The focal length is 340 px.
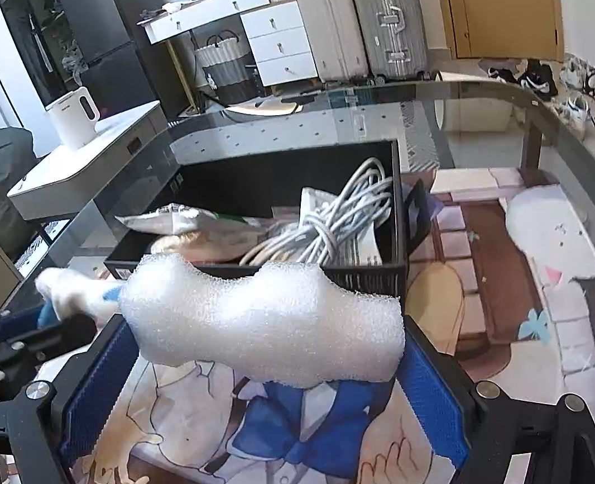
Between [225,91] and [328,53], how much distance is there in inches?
29.25

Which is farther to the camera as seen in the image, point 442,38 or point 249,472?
point 442,38

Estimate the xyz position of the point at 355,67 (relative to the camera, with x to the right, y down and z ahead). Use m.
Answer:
(0.339, -0.957, 1.712)

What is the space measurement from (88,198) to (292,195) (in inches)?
37.80

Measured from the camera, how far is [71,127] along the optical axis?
1.062 meters

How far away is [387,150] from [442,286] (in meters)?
0.099

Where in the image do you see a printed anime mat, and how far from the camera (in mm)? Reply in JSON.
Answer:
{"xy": [525, 289], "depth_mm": 193}

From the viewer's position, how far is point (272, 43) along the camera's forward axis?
171.7cm

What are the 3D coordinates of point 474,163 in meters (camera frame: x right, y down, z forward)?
(0.189, -0.080, 0.323)

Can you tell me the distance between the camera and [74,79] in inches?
80.93

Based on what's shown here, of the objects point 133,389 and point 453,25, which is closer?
point 133,389

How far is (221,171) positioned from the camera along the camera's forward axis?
0.266m

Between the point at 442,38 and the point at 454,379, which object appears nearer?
the point at 454,379

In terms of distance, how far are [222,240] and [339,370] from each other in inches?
5.45

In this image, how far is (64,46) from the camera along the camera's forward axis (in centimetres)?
192.6

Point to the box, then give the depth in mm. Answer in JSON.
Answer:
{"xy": [391, 275], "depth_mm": 145}

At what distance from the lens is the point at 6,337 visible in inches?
5.78

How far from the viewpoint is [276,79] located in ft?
6.175

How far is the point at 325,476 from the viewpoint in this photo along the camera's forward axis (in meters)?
0.143
